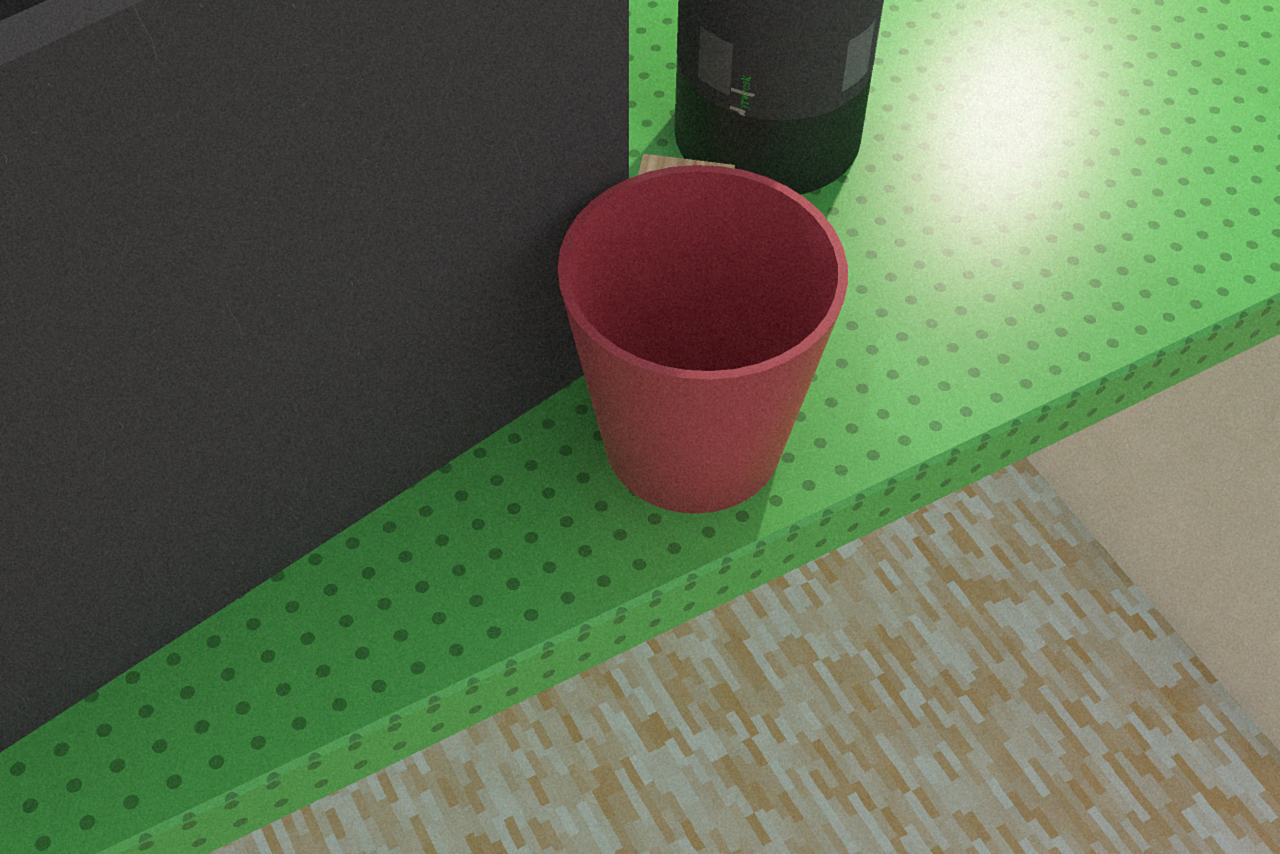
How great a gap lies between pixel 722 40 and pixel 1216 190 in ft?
0.691

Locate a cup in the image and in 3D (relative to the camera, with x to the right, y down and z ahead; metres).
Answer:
[699, 308], at (0.020, -0.040, 0.529)

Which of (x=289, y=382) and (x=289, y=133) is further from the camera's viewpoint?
(x=289, y=382)

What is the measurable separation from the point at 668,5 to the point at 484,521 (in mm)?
278

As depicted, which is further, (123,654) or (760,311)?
(760,311)

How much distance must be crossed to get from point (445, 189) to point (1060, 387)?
24.0 cm

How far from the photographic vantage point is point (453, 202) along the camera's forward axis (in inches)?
17.49

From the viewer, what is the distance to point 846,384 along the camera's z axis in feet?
1.810

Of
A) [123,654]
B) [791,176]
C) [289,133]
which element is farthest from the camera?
[791,176]

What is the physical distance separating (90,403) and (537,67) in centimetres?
15.1

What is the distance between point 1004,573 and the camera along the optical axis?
1385 millimetres

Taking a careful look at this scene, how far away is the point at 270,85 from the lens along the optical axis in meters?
0.371

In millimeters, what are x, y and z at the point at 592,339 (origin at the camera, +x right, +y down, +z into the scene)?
(-14, -25, 449)

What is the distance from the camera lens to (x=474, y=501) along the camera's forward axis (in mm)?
520

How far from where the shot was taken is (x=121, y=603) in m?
0.458

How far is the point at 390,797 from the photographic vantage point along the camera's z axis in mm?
1253

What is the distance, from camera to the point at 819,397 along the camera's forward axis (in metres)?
0.548

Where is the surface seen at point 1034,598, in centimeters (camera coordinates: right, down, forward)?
(34.9, 15.2, 136.9)
